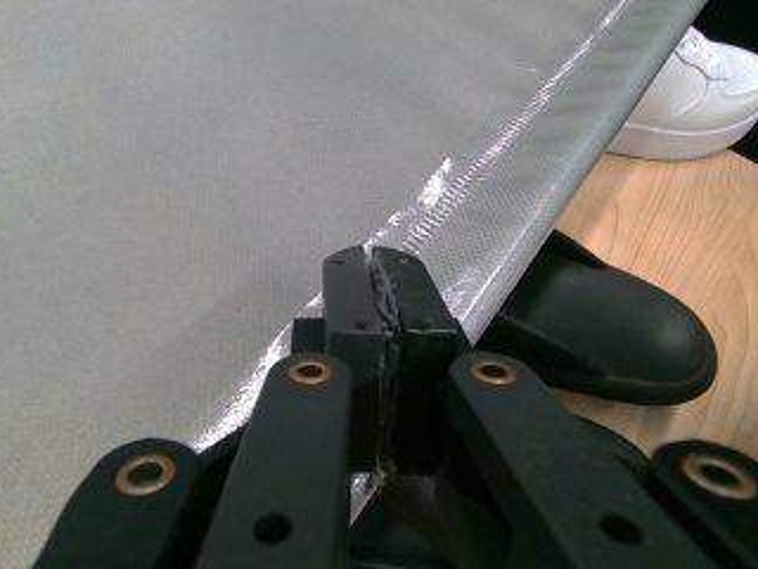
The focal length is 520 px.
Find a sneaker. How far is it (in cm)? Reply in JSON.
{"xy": [702, 103], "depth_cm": 41.6}
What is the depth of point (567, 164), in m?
0.142
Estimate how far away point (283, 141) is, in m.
0.176
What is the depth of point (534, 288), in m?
0.313
